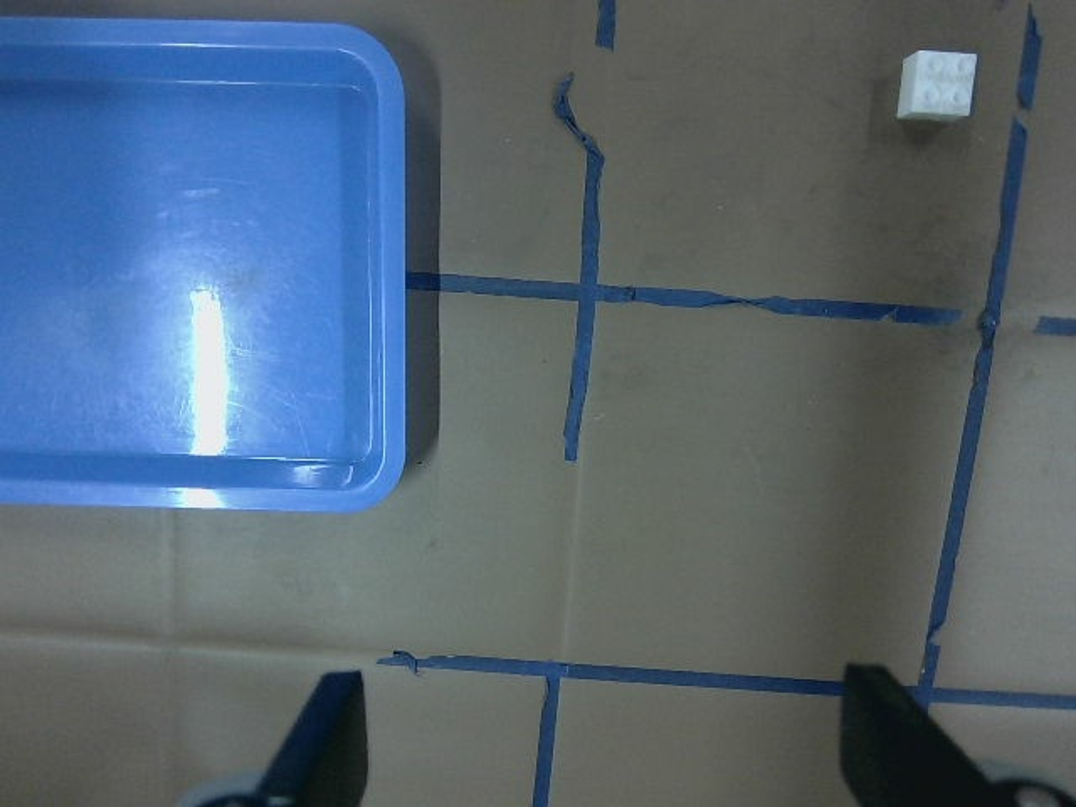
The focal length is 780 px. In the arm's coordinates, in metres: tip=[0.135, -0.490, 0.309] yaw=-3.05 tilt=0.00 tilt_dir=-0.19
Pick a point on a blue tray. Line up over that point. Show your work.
Blue tray: at (204, 172)
Where the gripper would land: (564, 441)
Offset right in the image ≈ -0.204 m
Offset up in the image ≈ 0.162 m
Image right, in the arm's axes = (cos(yaw), sin(yaw)) = (cos(-3.05), sin(-3.05)) = (-0.996, -0.091)
Image up, in the arm's axes = (-sin(yaw), cos(yaw)) = (0.091, -0.996)
Move = offset right * image right + offset up * image up = -0.204 * (-0.996, -0.091) + 0.162 * (0.091, -0.996) = (0.218, -0.143) m
New position = tip + move = (0.135, -0.490) + (0.218, -0.143) = (0.353, -0.633) m
Distance to move = sqrt(0.218^2 + (-0.143)^2) = 0.261 m
Lined up before moving (within 0.02 m)? 0.261 >= 0.02, so no
